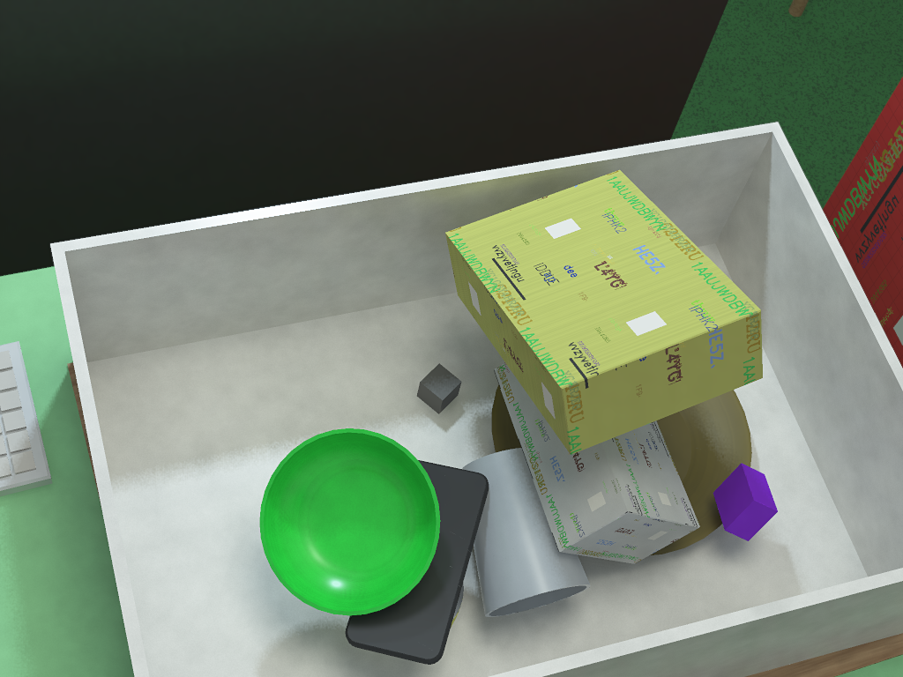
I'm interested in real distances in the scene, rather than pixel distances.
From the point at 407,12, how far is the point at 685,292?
47.2 centimetres

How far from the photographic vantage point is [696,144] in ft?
3.827

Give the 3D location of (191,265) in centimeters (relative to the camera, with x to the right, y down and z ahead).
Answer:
(-20.2, -5.7, 110.2)

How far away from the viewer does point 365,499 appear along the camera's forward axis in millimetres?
1051

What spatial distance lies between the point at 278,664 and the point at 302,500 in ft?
0.424

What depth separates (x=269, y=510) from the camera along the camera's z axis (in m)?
1.039

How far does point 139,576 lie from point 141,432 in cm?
12.4

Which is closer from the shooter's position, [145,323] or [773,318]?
[145,323]

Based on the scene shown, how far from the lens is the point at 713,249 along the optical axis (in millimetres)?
1323

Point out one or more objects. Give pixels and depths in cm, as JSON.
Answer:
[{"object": "cube", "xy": [438, 388], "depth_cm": 118.2}, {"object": "block", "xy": [744, 502], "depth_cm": 111.6}]

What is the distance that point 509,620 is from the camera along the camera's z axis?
1.113 m

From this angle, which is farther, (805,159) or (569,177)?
(805,159)

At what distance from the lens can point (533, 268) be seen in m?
1.055

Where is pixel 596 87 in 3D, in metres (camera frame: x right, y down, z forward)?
(0.157, -0.271, 1.527)

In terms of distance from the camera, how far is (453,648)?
109.6 centimetres

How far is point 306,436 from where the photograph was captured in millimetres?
1171

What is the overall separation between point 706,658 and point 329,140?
0.694 meters

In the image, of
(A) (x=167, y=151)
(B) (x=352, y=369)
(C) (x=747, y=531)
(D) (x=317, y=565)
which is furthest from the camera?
(A) (x=167, y=151)
